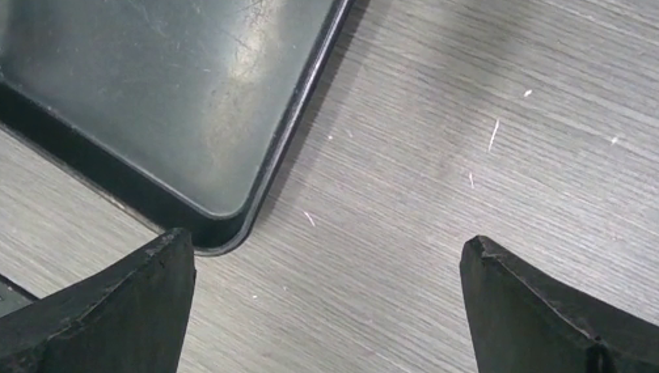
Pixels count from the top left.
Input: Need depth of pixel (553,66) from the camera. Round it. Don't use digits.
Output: Twenty-five centimetres.
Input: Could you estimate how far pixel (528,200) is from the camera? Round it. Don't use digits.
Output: Twenty-eight centimetres.
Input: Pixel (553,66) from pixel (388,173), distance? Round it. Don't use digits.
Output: Ten centimetres.
